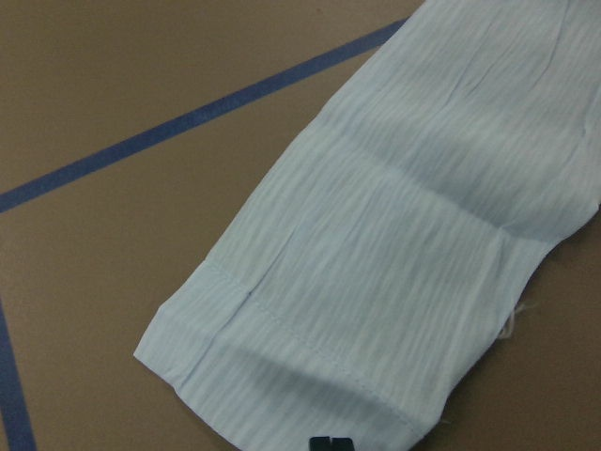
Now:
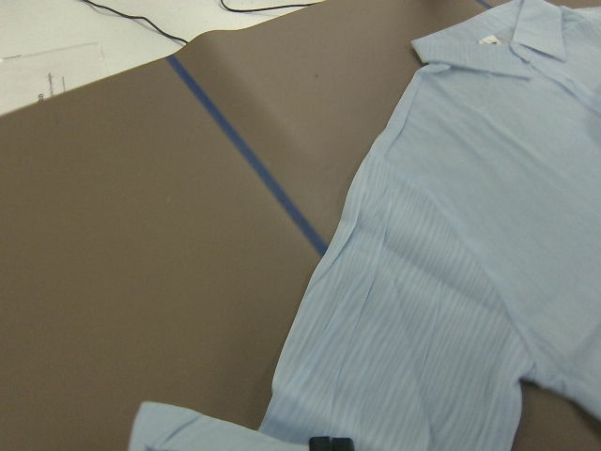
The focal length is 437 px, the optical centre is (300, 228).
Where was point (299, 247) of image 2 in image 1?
out of view
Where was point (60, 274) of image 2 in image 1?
out of view
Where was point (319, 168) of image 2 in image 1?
out of view
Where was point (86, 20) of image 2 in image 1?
out of view
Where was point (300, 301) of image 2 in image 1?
out of view
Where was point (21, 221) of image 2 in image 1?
out of view
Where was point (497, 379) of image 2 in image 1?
out of view
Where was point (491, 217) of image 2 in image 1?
out of view
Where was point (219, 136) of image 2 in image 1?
out of view
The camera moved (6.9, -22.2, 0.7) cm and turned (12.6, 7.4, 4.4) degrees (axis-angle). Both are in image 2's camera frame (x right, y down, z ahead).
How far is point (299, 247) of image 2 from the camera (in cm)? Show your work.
Match in image 1: out of view, so can't triangulate
Estimated depth ≈ 35.8 cm
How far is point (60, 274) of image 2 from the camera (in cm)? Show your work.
Match in image 1: out of view, so can't triangulate
Estimated depth ≈ 33.5 cm
